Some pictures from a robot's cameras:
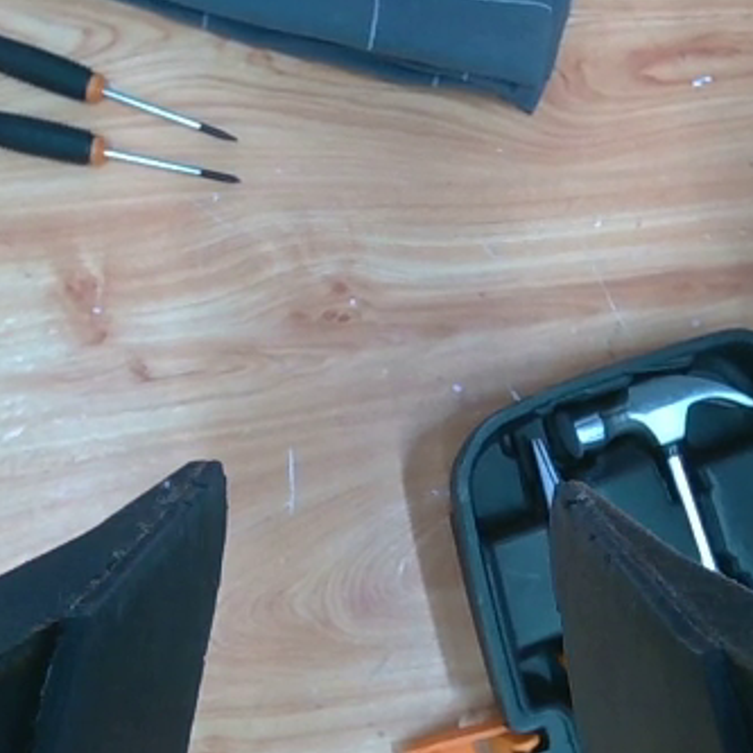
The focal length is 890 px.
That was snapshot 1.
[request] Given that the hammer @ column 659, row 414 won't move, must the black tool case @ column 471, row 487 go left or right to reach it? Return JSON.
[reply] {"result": "right"}
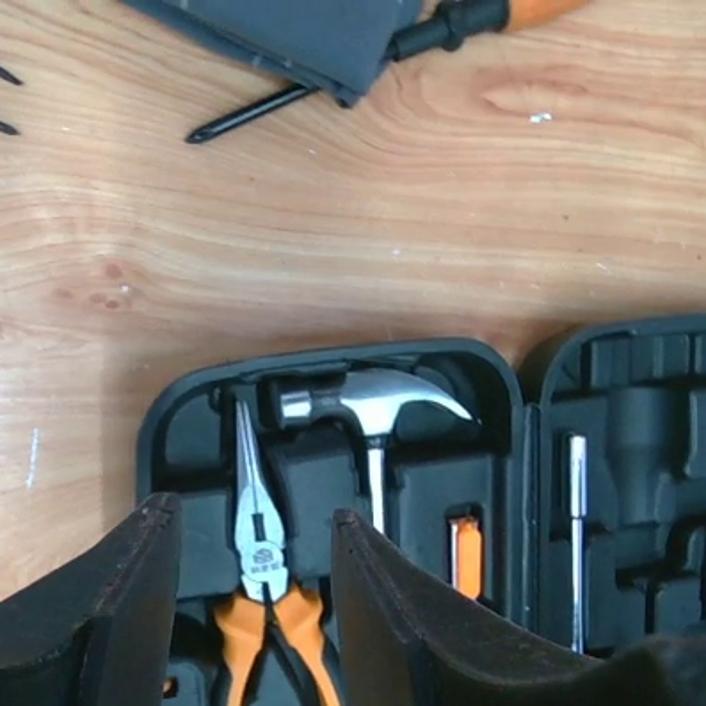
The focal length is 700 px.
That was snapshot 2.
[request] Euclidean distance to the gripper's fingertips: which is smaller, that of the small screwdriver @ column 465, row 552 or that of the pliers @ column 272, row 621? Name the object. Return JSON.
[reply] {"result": "pliers"}
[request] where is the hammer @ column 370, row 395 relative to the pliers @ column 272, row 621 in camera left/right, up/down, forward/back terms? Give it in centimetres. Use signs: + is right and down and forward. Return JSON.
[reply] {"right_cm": 3.5, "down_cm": -8.2, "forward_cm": -0.5}
